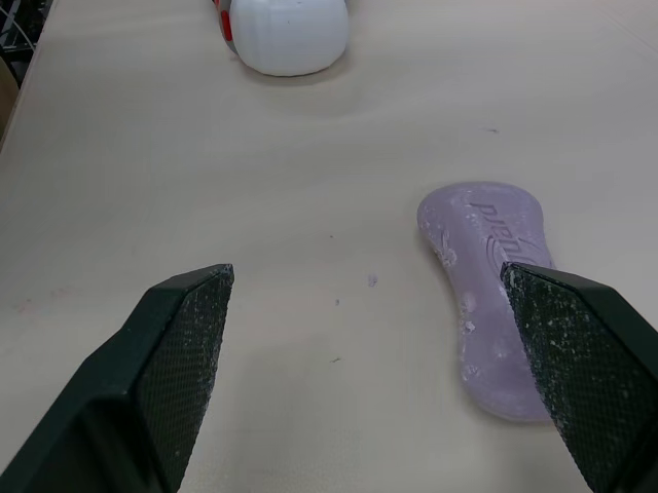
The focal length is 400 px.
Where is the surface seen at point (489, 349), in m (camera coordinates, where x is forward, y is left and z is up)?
(0.121, -0.048, -0.031)

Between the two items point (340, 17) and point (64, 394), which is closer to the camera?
point (64, 394)

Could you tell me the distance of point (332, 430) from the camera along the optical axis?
120 millimetres

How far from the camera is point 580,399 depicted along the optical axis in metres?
0.07

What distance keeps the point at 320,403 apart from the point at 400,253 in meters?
0.07

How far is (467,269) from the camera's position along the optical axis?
137 mm

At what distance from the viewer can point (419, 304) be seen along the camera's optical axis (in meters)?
0.15

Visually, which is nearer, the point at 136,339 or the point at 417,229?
the point at 136,339

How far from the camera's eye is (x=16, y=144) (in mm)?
212

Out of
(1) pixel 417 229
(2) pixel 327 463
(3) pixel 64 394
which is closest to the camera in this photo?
(3) pixel 64 394

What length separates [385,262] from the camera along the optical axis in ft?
0.53

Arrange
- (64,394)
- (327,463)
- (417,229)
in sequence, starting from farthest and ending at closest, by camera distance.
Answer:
(417,229), (327,463), (64,394)

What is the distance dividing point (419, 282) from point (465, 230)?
2.7 centimetres

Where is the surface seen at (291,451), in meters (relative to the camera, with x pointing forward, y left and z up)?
(0.114, 0.011, -0.059)

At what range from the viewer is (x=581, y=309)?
0.07 metres

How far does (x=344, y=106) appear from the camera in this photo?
0.729 ft

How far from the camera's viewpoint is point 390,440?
12.1 centimetres

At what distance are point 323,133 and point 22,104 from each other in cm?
18.3

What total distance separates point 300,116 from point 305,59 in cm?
3.6

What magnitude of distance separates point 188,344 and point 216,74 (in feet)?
0.71

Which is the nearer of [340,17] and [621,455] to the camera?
[621,455]

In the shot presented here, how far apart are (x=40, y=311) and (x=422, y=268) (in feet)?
0.48

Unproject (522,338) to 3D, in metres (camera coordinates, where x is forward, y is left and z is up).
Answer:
(0.095, -0.046, -0.022)
